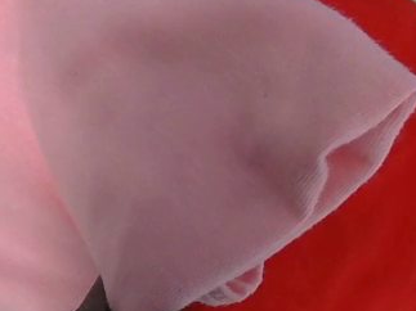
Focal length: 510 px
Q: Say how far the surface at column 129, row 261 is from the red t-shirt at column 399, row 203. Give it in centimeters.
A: About 22.2 centimetres.
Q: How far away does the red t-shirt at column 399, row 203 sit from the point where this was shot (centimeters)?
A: About 29.5 centimetres.
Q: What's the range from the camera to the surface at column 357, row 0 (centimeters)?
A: About 25.1 centimetres.
